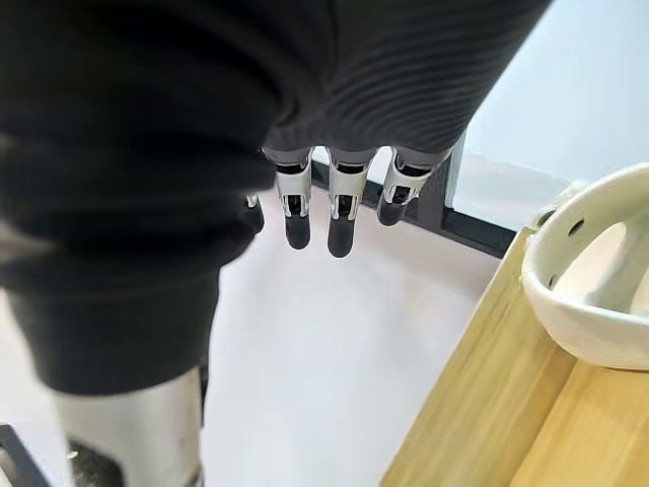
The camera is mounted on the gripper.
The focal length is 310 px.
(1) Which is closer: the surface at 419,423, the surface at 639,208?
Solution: The surface at 639,208
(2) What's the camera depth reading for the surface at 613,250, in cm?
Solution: 14.9 cm
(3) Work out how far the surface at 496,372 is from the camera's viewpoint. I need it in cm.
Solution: 25.7 cm
